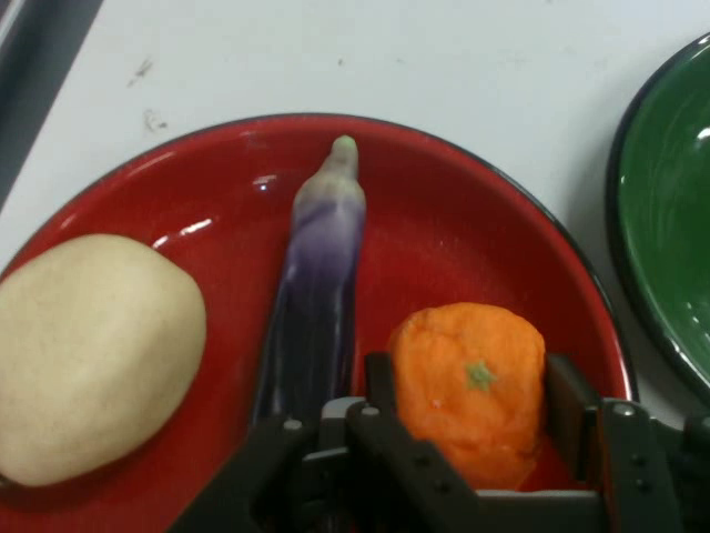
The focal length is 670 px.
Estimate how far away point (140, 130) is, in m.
0.332
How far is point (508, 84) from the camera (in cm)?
32.5
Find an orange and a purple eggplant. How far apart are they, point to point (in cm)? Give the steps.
Orange: at (472, 379), depth ≈ 16.9 cm
Purple eggplant: at (316, 301), depth ≈ 24.0 cm
Difference in the image plane ≈ 4.6 cm
Depth difference = 24.0 - 16.9 = 7.1 cm
Straight-line distance = sqrt(difference in the image plane^2 + depth difference^2) = sqrt(4.6^2 + 7.1^2) = 8.5 cm
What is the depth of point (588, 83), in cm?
32.0
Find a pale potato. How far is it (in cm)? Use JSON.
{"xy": [94, 355], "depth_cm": 21.2}
